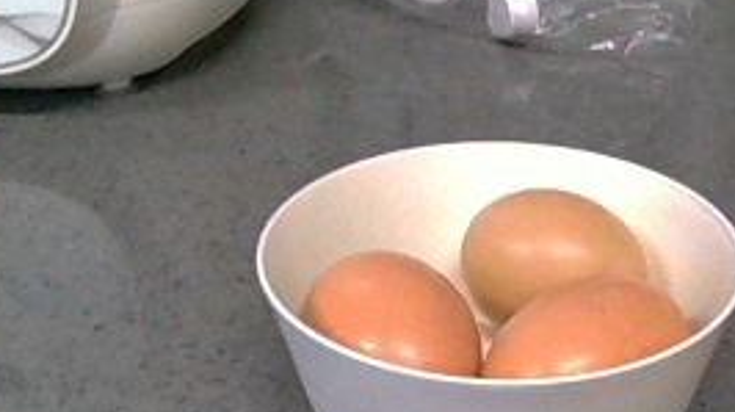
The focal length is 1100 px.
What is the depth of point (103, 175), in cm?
40.9
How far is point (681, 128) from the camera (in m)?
0.459
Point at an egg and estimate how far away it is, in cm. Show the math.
Position in the image: (385, 305)
Opposite edges: (316, 281), (478, 336)
Size in pixels = √((478 − 316)² + (336 − 281)²) = 171 px
Physical size ≈ 4.2 cm
Depth = focal length × physical size ÷ size in pixels = 1100 × 4.2 ÷ 171 = 27.0 cm
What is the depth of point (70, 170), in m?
0.413
